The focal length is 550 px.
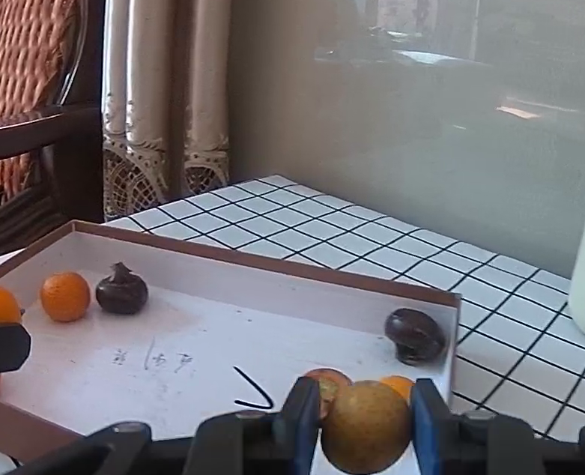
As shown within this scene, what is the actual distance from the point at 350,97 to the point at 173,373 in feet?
1.456

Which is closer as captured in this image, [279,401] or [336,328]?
[279,401]

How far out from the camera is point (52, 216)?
2.926 feet

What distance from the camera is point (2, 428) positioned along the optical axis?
0.267 metres

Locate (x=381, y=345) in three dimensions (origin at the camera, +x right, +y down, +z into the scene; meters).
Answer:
(0.064, 0.079, 0.398)

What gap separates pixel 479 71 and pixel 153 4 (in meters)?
0.434

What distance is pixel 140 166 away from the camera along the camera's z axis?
30.20 inches

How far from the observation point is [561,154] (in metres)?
0.513

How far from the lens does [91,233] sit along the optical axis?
46.9cm

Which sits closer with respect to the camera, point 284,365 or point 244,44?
point 284,365

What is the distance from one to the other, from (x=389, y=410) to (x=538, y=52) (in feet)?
1.630

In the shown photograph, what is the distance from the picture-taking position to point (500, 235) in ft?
1.904

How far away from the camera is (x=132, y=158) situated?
2.511 feet

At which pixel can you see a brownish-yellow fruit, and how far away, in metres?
[366, 427], 0.121 metres

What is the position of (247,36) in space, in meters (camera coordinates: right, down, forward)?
(-0.071, -0.292, 0.779)

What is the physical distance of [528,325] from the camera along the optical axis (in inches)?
17.00

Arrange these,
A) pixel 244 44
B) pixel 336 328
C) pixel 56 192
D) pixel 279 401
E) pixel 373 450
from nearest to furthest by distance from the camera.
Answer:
pixel 373 450 < pixel 279 401 < pixel 336 328 < pixel 244 44 < pixel 56 192

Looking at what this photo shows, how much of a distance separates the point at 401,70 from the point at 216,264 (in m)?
0.338
